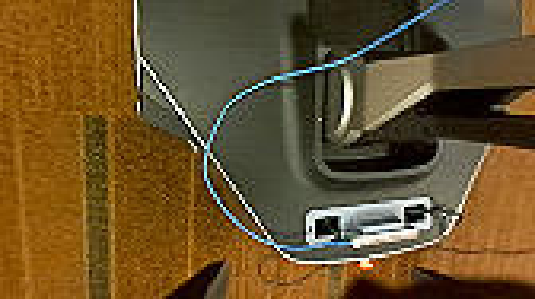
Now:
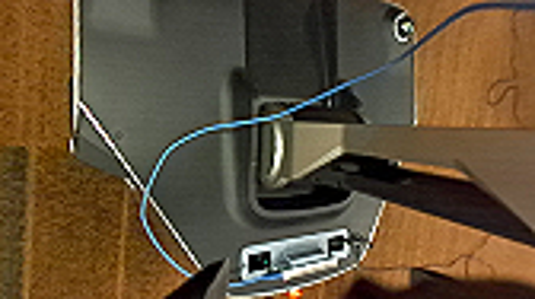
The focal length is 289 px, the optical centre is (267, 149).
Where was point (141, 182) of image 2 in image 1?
[202, 138]
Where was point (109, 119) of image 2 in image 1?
[169, 74]
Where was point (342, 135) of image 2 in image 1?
[432, 67]
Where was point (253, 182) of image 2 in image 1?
[318, 139]
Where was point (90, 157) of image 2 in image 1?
[155, 116]
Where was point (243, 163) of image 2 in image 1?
[307, 118]
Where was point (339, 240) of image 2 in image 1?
[419, 209]
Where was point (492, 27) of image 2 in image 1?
out of view
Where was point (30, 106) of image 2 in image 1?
[104, 77]
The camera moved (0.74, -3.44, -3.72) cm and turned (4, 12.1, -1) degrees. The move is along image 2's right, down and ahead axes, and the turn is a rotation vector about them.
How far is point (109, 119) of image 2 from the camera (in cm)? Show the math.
Match in image 1: (169, 74)
Lens distortion: small
Corrected for the turn = (169, 74) rotated by (-4, -12.1, 1) degrees = (98, 86)
Disparity in y = 86 - 119 = -33 px
Pixels from centre = 86 - 149 = -63 px
Depth = (focal length * move down - pixels from centre * move ahead) / disparity = (289 * (-3.44) - (-63) * (-3.72)) / (-33) = (-994.16 - 234.36) / (-33) = -1228.52 / (-33) = 37.2 cm
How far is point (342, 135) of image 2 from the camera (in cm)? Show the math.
Match in image 1: (432, 67)
Lens distortion: small
Corrected for the turn = (432, 67) rotated by (-4, -12.1, 1) degrees = (358, 97)
Disparity in y = 97 - 135 = -38 px
Pixels from centre = 97 - 149 = -52 px
Depth = (focal length * move down - pixels from centre * move ahead) / disparity = (289 * (-3.44) - (-52) * (-3.72)) / (-38) = (-994.16 - 193.44) / (-38) = -1187.6 / (-38) = 31.3 cm
